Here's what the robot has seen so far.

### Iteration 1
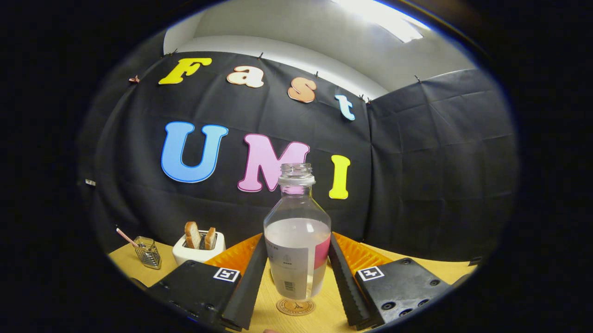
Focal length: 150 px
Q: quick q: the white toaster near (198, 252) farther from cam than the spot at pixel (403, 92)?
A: no
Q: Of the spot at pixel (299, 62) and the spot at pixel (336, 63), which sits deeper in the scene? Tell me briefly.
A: The farther one is the spot at pixel (336, 63).
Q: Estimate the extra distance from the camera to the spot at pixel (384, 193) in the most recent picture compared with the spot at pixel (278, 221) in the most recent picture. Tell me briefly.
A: 90.3 cm farther.

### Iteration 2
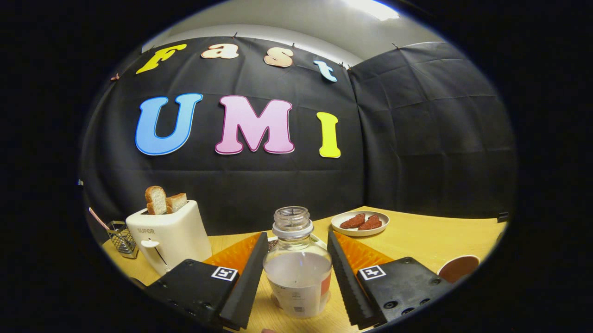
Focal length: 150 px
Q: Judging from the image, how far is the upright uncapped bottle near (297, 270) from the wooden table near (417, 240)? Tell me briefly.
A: Around 39.1 cm.
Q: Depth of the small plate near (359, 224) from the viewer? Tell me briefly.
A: I'd estimate 46.0 cm.

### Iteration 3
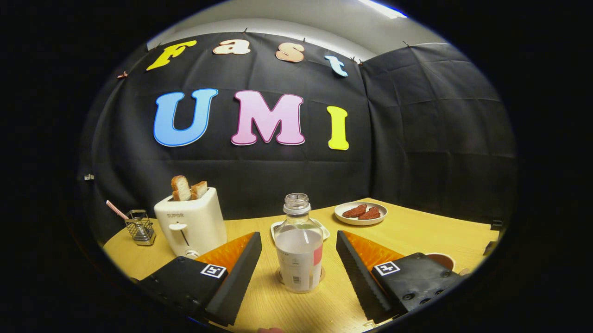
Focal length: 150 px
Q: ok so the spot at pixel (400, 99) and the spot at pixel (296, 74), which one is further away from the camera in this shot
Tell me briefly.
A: The spot at pixel (400, 99).
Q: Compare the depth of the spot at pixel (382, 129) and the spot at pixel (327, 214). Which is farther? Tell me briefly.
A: The spot at pixel (382, 129) is the farther one.

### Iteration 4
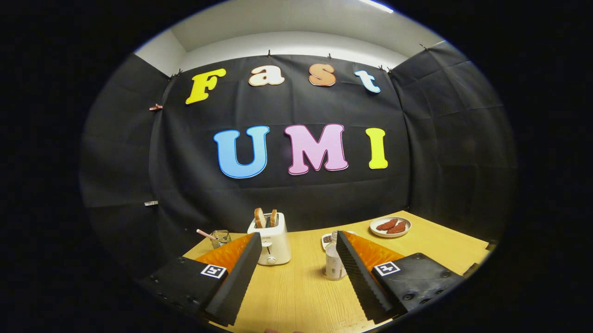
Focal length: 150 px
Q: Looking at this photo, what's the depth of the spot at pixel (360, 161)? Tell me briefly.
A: Roughly 86.6 cm.
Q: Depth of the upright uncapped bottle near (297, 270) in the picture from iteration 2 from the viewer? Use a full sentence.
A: The camera is 9.2 cm from the upright uncapped bottle near (297, 270) in the picture from iteration 2.
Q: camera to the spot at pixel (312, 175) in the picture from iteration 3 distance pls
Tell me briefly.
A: Roughly 75.6 cm.
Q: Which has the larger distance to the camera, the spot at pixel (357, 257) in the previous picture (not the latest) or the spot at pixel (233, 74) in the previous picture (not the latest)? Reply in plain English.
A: Looks like the spot at pixel (233, 74) in the previous picture (not the latest).
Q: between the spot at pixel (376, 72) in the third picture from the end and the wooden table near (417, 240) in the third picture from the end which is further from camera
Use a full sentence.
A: It would be the spot at pixel (376, 72) in the third picture from the end.
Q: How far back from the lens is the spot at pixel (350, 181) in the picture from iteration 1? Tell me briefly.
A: Close to 95.5 cm.
